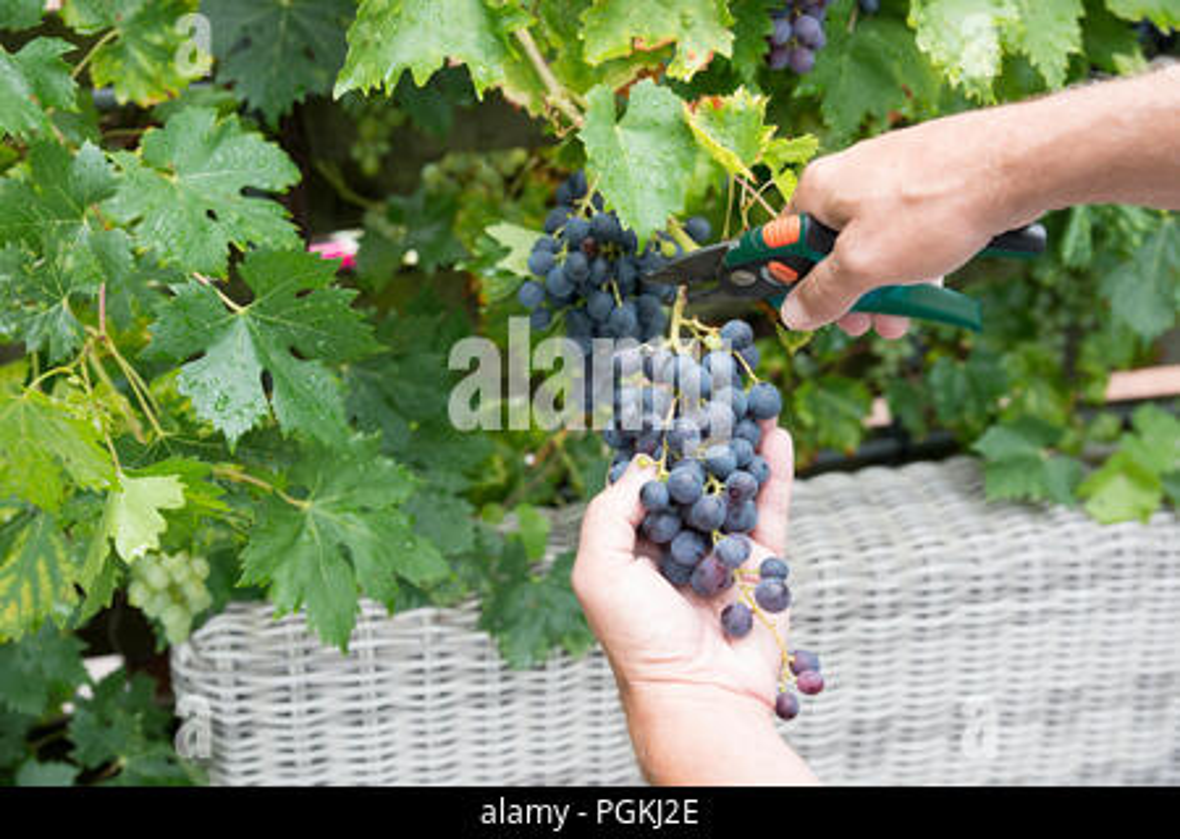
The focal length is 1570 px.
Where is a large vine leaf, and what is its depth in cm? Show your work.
Pixel: (266, 347)
Edges: (153, 352), (371, 339)
Size in the image = sqrt((371 - 153)^2 + (352 - 339)^2) = 218 px
Real size ≈ 11.3 cm
Distance from the camera = focal length * real size / size in the image = 1570 * 11.3 / 218 = 81.4 cm
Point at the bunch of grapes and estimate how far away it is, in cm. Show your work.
Pixel: (704, 475)
Edges: (677, 308), (782, 717)
Size in the image = sqrt((782 - 677)^2 + (717 - 308)^2) = 422 px
Real size ≈ 21.3 cm
Distance from the camera = focal length * real size / size in the image = 1570 * 21.3 / 422 = 79.2 cm
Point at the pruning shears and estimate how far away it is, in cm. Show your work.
Pixel: (803, 250)
Edges: (656, 271), (1034, 255)
Size in the image = sqrt((1034 - 656)^2 + (271 - 255)^2) = 378 px
Real size ≈ 19.4 cm
Distance from the camera = focal length * real size / size in the image = 1570 * 19.4 / 378 = 80.6 cm
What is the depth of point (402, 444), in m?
1.048
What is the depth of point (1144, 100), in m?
0.739
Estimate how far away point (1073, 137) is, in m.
0.738
